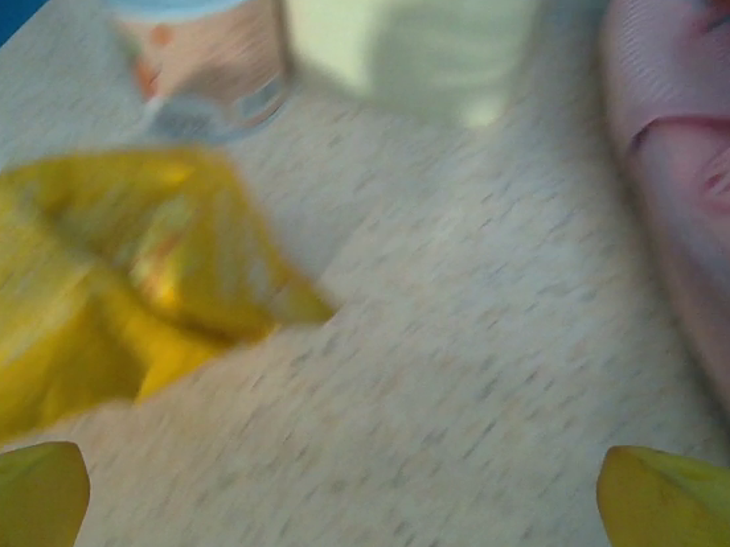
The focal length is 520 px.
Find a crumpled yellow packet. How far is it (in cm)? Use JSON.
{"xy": [109, 301], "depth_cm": 12.9}
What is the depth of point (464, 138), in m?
0.241
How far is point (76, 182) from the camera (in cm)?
14.7
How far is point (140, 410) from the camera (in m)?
0.169
